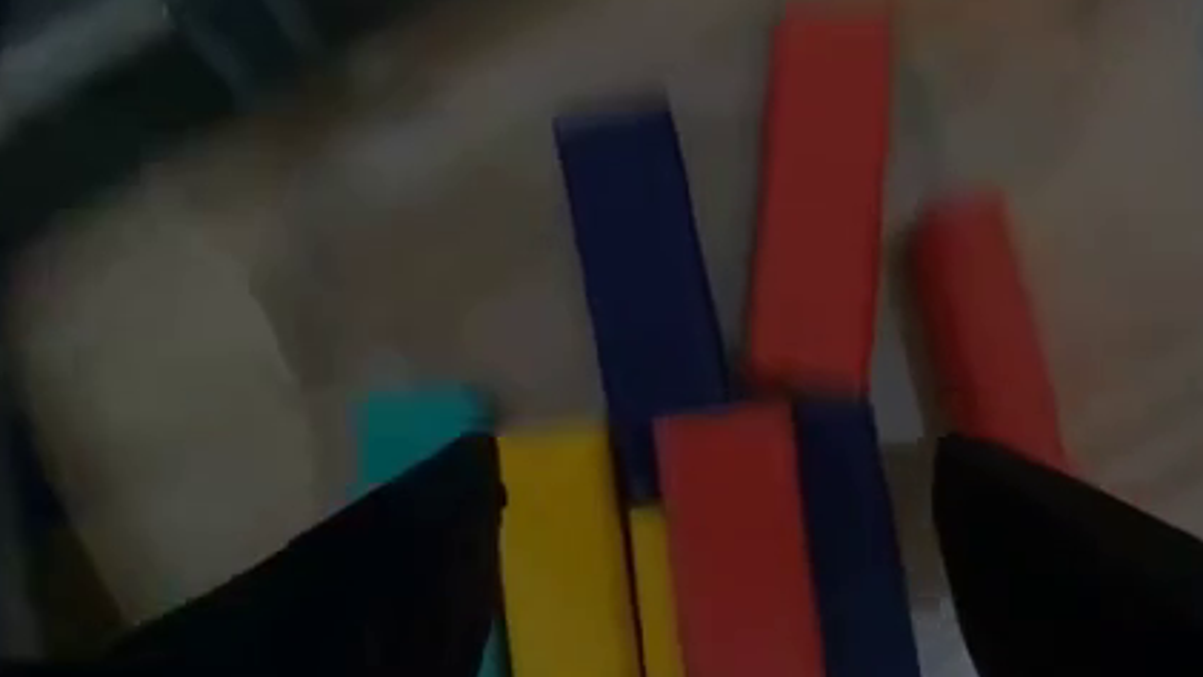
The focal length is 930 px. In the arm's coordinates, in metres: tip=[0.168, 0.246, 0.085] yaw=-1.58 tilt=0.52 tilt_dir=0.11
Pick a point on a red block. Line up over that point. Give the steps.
Red block: at (721, 449)
Spot straight below the gripper: (729, 478)
Error right in the picture ≈ -0.001 m
Error up in the picture ≈ 0.005 m
Picture right, in the arm's axes = (cos(yaw), sin(yaw)) = (cos(-1.58), sin(-1.58)) = (-0.009, -1.000)
Picture up, in the arm's axes = (-sin(yaw), cos(yaw)) = (1.000, -0.009)
Move = error right × picture right + error up × picture up = -0.001 × (-0.009, -1.000) + 0.005 × (1.000, -0.009) = (0.005, 0.001) m
Goal = tip + move = (0.168, 0.246) + (0.005, 0.001) = (0.173, 0.247) m
Distance to move = √(0.005² + 0.001²) = 0.005 m
Lined up before the move (within 0.02 m)? 0.005 < 0.02, so yes
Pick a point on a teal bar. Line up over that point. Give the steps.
Teal bar: at (410, 421)
Spot straight below the gripper: (729, 478)
Error right in the picture ≈ -0.062 m
Error up in the picture ≈ 0.011 m
Picture right, in the arm's axes = (cos(yaw), sin(yaw)) = (cos(-1.58), sin(-1.58)) = (-0.009, -1.000)
Picture up, in the arm's axes = (-sin(yaw), cos(yaw)) = (1.000, -0.009)
Move = error right × picture right + error up × picture up = -0.062 × (-0.009, -1.000) + 0.011 × (1.000, -0.009) = (0.012, 0.062) m
Goal = tip + move = (0.168, 0.246) + (0.012, 0.062) = (0.180, 0.308) m
Distance to move = √(0.012² + 0.062²) = 0.063 m
Lined up before the move (within 0.02 m)? 0.063 ≥ 0.02, so no
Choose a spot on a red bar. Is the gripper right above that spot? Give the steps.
Red bar: at (995, 387)
Spot straight below the gripper: (729, 478)
Error right in the picture ≈ 0.050 m
Error up in the picture ≈ 0.016 m
Picture right, in the arm's axes = (cos(yaw), sin(yaw)) = (cos(-1.58), sin(-1.58)) = (-0.009, -1.000)
Picture up, in the arm's axes = (-sin(yaw), cos(yaw)) = (1.000, -0.009)
Move = error right × picture right + error up × picture up = 0.050 × (-0.009, -1.000) + 0.016 × (1.000, -0.009) = (0.016, -0.050) m
Goal = tip + move = (0.168, 0.246) + (0.016, -0.050) = (0.184, 0.196) m
Distance to move = √(0.016² + (-0.050)²) = 0.052 m
Lined up (within 0.02 m)? 0.052 ≥ 0.02, so no
